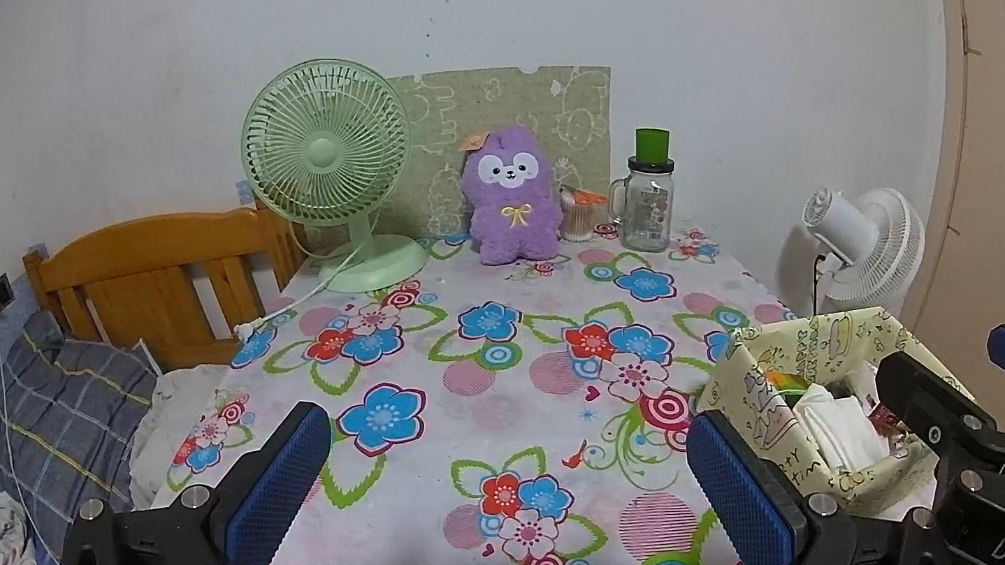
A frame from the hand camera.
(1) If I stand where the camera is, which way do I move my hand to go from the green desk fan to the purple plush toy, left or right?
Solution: Right.
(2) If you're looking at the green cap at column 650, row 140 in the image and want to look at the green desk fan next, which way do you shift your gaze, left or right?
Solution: Left.
